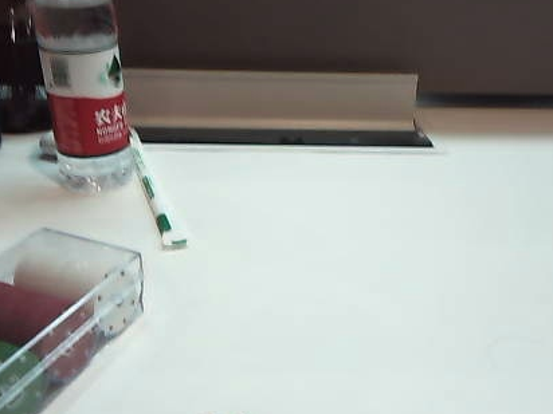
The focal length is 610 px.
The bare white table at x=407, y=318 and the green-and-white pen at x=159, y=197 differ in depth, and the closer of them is the bare white table.
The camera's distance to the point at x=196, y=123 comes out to 693 mm.
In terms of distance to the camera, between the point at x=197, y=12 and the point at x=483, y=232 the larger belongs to the point at x=197, y=12.
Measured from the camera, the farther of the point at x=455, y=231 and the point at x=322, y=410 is the point at x=455, y=231.
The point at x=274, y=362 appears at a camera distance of 346 mm.
